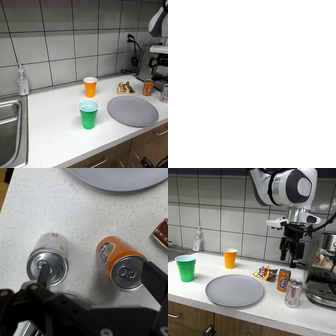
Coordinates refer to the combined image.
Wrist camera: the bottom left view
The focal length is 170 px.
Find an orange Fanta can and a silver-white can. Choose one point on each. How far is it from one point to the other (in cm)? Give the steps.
Orange Fanta can: at (118, 251), depth ≈ 23.6 cm
Silver-white can: at (50, 242), depth ≈ 24.2 cm
Gap across the image ≈ 9.6 cm
Depth gap = 24.2 - 23.6 = 0.6 cm
Distance = √(gap across the image² + depth gap²) = √(9.6² + 0.6²) = 9.6 cm
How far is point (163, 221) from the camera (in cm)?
30.2
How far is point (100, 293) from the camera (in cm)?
35.2
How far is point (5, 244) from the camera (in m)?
0.321
